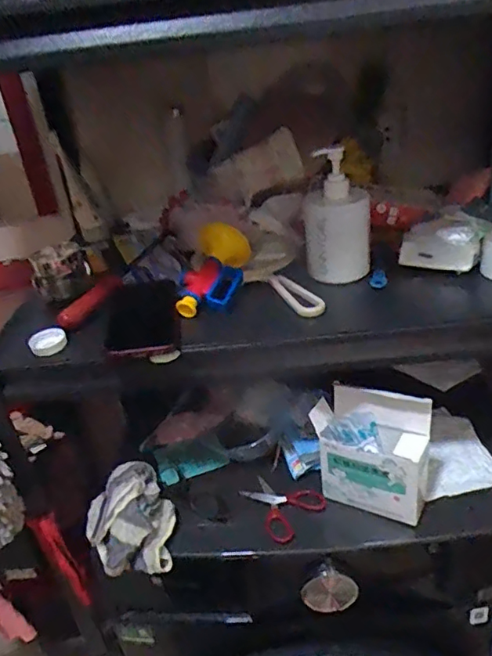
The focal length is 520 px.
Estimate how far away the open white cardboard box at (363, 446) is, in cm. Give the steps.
Edges: (371, 389), (371, 513)
Actual size across the view ~ 15.1 cm
Apparent size = 513 - 389 = 124 px
Distance from the camera = focal length * actual size / apparent size = 520 * 15.1 / 124 = 63.3 cm
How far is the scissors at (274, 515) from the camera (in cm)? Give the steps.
Edges: (240, 491), (288, 544)
Actual size across the view ~ 9.1 cm
Apparent size = sqrt((288 - 240)**2 + (544 - 491)**2) = 72 px
Distance from the camera = focal length * actual size / apparent size = 520 * 9.1 / 72 = 65.7 cm
